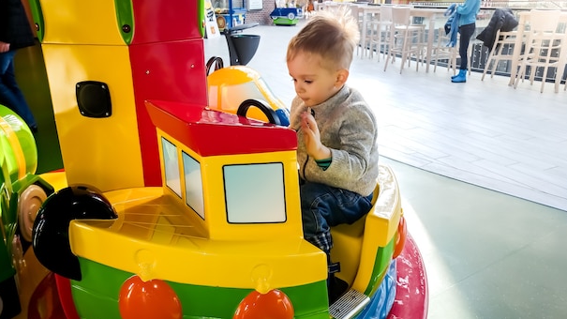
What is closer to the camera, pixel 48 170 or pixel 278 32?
pixel 48 170

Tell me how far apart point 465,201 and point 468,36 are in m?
3.85

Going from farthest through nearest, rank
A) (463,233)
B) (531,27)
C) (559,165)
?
(531,27)
(559,165)
(463,233)

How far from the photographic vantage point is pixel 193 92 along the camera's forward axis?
134 cm

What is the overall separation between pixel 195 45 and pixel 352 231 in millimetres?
672

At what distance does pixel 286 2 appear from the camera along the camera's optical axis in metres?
14.8

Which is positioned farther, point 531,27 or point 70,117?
point 531,27

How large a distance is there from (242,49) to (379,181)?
1.76 meters

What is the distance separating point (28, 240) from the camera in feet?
4.65

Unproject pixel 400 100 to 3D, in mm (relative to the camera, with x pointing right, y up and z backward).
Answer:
(1106, 553, -4374)

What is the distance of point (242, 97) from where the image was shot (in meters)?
2.15

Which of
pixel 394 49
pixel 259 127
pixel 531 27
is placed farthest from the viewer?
pixel 394 49

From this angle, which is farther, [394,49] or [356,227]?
[394,49]

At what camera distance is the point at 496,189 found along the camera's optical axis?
7.85ft

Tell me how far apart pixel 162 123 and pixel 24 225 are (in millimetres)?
685

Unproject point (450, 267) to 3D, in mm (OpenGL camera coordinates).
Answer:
(607, -394, -1684)

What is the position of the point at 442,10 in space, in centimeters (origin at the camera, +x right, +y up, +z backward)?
(195, 182, -568)

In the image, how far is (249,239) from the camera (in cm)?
94

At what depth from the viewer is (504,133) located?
11.0 feet

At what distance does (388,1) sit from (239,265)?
13.8 metres

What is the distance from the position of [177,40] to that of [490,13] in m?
6.14

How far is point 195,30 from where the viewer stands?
4.20 ft

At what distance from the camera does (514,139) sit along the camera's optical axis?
3.24 m
